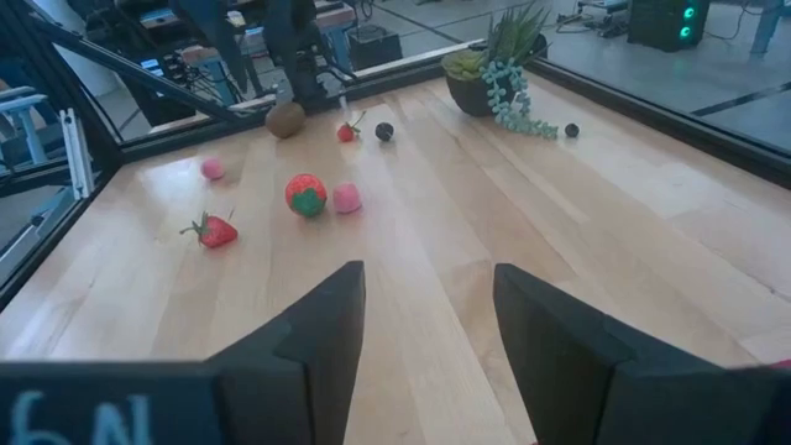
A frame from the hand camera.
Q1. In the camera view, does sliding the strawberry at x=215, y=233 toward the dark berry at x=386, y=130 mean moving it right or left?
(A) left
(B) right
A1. (B) right

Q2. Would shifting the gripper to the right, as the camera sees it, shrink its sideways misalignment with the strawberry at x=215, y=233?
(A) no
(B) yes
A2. (A) no

